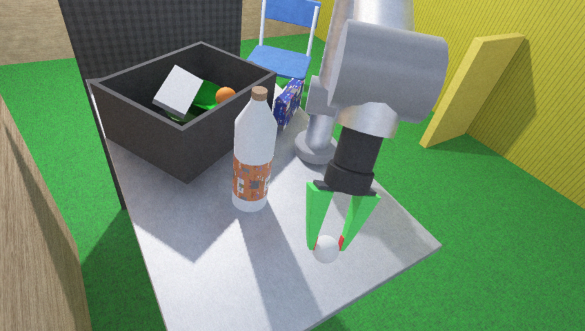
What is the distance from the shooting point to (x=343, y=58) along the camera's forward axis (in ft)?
1.12

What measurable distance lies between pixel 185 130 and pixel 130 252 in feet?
3.72

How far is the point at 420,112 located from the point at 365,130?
0.07 metres

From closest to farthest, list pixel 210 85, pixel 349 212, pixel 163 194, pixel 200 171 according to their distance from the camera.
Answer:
pixel 349 212 < pixel 163 194 < pixel 200 171 < pixel 210 85

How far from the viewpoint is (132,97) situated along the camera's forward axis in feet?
3.00

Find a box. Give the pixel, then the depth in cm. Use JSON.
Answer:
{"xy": [178, 92], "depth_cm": 84.4}

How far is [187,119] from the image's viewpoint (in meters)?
1.02

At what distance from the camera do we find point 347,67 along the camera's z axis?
1.133 feet

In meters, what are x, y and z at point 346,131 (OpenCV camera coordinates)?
(0.067, -0.043, 0.402)

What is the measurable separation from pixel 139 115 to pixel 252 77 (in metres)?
0.39

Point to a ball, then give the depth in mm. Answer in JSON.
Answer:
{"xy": [326, 249], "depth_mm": 449}

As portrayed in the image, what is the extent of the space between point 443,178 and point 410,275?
0.95 m

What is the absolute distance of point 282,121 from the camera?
3.388 ft

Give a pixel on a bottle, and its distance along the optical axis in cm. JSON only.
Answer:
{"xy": [253, 152], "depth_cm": 66.3}

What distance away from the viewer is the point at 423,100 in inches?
13.99

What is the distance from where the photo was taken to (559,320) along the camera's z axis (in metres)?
1.66

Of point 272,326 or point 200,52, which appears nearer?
point 272,326

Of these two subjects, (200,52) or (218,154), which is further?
(200,52)

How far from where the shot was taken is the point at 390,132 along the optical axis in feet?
1.26

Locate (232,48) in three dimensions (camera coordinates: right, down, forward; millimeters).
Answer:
(-275, -538, 1487)
